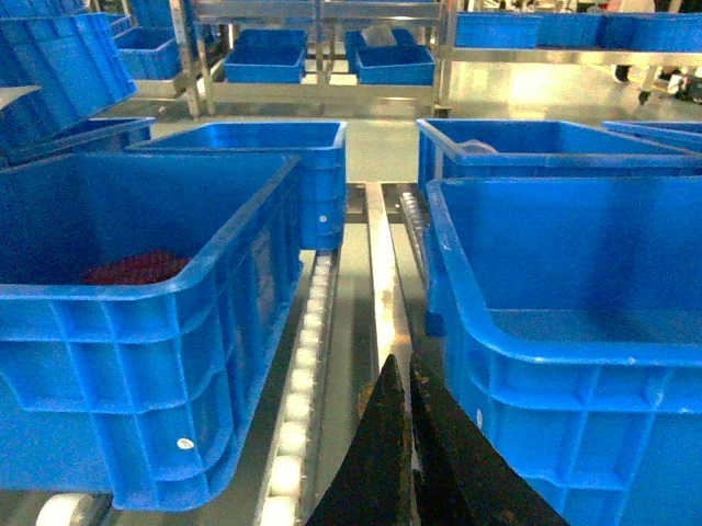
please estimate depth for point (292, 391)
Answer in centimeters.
42.1 centimeters
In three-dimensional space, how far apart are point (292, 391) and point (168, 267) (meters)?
0.264 meters
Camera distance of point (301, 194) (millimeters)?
667 millimeters
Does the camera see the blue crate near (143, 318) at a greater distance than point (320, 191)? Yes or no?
no
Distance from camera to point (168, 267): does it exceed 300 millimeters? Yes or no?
yes
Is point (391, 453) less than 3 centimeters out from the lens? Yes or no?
no
